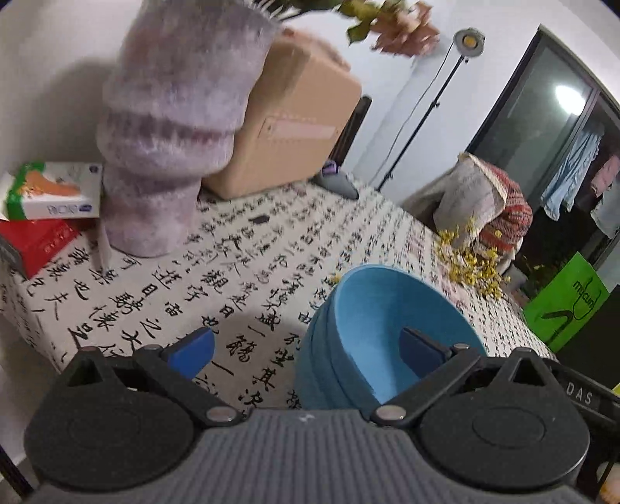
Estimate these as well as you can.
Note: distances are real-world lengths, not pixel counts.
How far are point 347,241 and point 526,366 from each other? Answer: 421 millimeters.
Depth of point 134,173 from the viewer? Answer: 192 millimeters.
what depth is point 526,366 at Answer: 74 millimeters.
please estimate depth for point 333,383 Answer: 152 millimeters.
What is the true 3D distance from point 134,173 to point 489,232? Answer: 1329 millimeters.
how far away is point 148,61 from the camera in this shot Answer: 143 millimeters.
Depth check: is point 347,241 in front of point 489,232 from the camera's point of view? Answer: Yes.
How far is point 408,284 from where the picture was taken? Answer: 243 millimeters.
